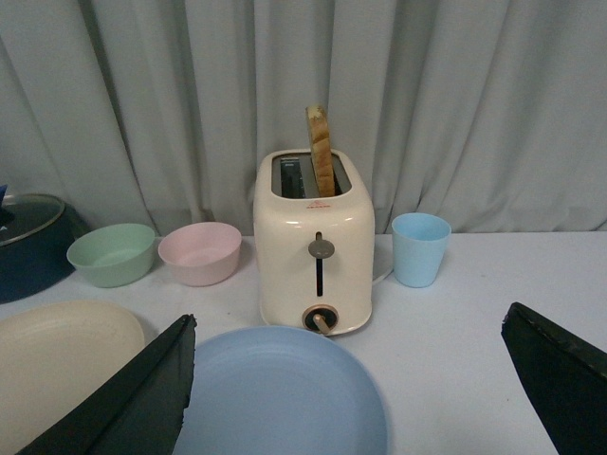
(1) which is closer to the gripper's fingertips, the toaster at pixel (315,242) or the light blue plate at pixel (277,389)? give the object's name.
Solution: toaster
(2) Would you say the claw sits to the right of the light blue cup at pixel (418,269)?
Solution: no
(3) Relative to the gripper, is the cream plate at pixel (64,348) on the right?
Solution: no
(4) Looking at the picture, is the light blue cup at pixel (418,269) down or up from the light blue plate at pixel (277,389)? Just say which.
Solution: up
